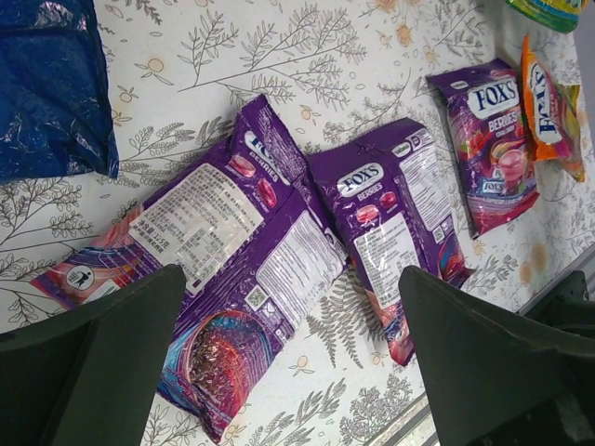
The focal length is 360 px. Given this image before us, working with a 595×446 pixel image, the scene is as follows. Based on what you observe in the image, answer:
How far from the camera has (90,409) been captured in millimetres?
84

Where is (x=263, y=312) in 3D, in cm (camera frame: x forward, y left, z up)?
(21.2, 2.1, -5.0)

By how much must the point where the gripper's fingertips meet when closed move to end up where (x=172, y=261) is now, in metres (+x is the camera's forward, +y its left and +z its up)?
(0.035, 0.061, 0.002)

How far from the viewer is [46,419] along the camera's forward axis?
0.069 meters

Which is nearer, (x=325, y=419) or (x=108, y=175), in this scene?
(x=108, y=175)

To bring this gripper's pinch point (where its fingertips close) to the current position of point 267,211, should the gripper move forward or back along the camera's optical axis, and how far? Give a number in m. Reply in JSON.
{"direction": "forward", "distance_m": 0.069}

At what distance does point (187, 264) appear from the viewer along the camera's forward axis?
18.7 centimetres

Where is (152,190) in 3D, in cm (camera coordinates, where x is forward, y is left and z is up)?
(20.8, 8.5, 2.2)

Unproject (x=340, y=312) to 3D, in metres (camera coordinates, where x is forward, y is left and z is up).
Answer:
(0.278, -0.032, -0.065)

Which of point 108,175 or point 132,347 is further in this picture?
point 108,175

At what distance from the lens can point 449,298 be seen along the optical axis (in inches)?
4.18

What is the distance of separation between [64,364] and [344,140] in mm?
250

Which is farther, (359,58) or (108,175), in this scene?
(359,58)

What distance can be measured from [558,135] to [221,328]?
0.428 metres

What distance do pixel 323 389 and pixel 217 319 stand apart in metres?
0.119

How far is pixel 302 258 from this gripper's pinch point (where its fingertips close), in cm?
8.4

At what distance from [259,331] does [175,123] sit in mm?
134

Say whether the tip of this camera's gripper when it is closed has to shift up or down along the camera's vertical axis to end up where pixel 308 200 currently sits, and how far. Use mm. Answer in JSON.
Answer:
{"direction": "up", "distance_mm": 38}

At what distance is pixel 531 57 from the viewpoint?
1.340 feet

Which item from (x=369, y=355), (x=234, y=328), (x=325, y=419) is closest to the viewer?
(x=234, y=328)

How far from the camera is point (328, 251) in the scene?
9.98 inches

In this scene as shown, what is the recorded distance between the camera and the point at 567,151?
409 millimetres

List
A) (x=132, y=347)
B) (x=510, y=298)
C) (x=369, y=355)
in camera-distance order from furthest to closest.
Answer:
(x=510, y=298) > (x=369, y=355) > (x=132, y=347)

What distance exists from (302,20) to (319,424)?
30.1 cm

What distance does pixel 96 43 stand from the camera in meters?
0.182

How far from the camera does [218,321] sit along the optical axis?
194 millimetres

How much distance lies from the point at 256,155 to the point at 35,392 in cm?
17.1
